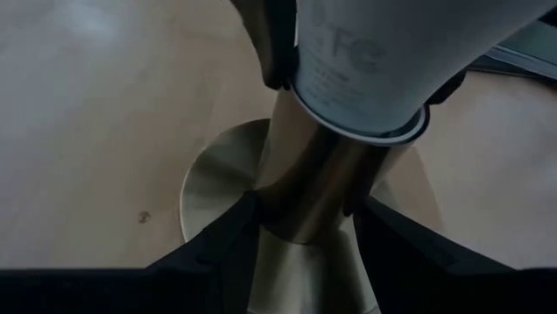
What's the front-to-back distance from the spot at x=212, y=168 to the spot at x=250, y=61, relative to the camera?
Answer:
about 0.085 m
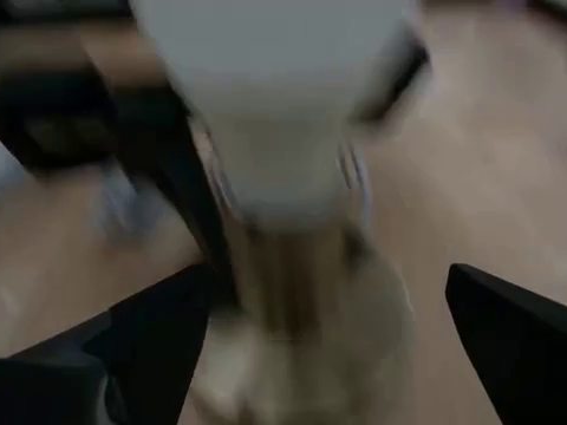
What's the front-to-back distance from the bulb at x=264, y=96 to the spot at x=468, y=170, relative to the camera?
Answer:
about 0.170 m
